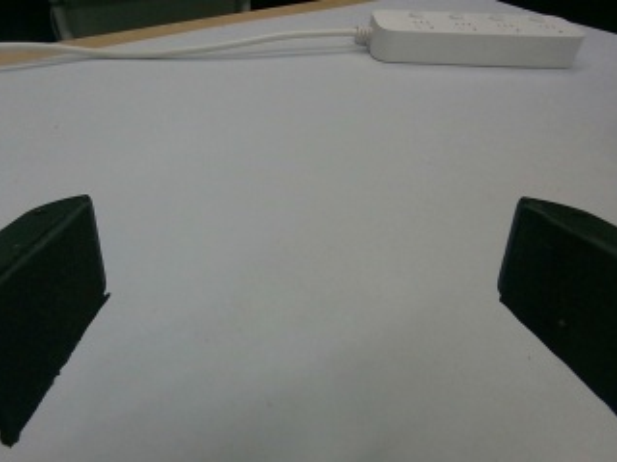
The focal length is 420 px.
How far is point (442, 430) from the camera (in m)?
0.156
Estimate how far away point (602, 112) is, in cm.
35.0
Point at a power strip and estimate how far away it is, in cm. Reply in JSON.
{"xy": [432, 37], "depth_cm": 39.9}
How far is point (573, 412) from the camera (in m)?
0.162
